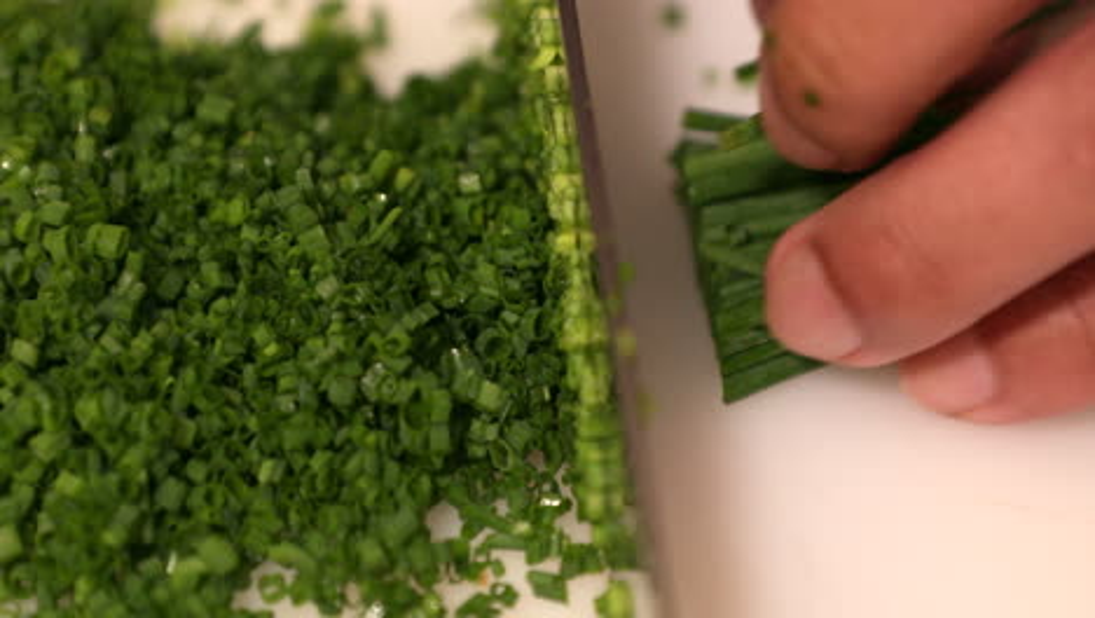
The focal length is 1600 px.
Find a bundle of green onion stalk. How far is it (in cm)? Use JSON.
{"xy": [749, 230], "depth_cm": 17.4}
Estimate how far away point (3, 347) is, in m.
0.166
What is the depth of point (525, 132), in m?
0.182
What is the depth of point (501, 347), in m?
0.169
